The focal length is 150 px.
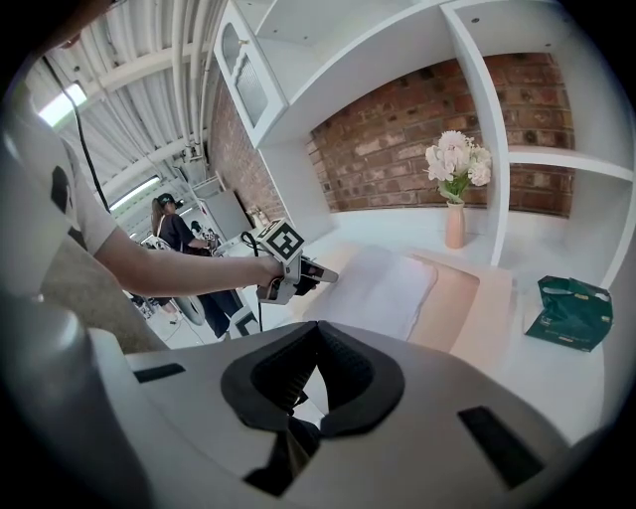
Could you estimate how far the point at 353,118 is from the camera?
1.605ft

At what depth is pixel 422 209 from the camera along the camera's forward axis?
44.8 centimetres

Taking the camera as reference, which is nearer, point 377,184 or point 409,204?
point 409,204

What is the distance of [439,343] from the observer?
0.18 meters

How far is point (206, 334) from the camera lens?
1.78 meters

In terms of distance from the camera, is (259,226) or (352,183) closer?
(352,183)

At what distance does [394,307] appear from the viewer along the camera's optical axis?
0.28 m

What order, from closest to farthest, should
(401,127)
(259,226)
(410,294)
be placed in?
(410,294) → (401,127) → (259,226)

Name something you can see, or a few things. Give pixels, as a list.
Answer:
- person (179, 234)

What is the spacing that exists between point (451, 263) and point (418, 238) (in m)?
0.23

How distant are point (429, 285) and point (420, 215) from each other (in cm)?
29.4

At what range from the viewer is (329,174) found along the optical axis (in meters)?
0.76

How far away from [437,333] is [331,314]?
0.22m

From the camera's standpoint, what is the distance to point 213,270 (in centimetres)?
23.2

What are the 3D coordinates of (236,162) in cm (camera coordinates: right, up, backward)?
(-105.7, 114.2, -163.4)

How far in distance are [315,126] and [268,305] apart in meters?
0.74

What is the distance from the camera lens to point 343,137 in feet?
1.89

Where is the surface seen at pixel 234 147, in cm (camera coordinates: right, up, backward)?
(-100.5, 123.9, -145.3)
